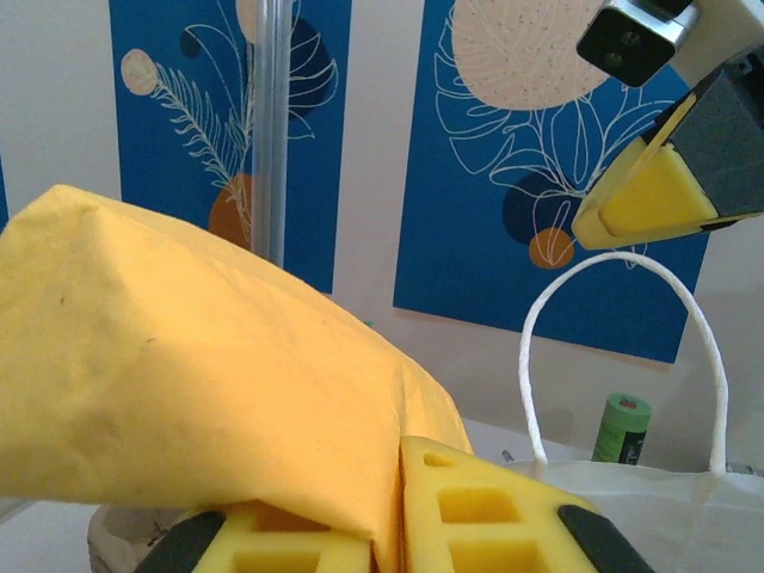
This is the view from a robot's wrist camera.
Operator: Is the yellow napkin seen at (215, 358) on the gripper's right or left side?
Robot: Left!
